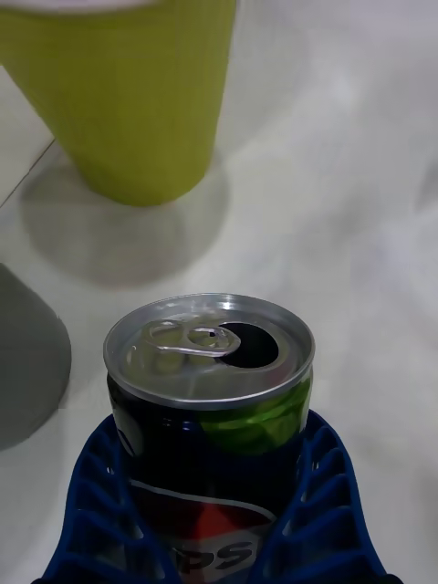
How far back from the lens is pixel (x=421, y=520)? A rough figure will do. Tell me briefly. Looks like 31 cm.
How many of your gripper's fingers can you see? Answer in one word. Two
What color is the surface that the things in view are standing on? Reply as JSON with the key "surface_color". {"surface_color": "white"}
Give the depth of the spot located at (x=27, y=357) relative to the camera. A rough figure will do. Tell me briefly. I'd estimate 25 cm.
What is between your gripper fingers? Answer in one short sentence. An opened drink can is between my gripper fingers.
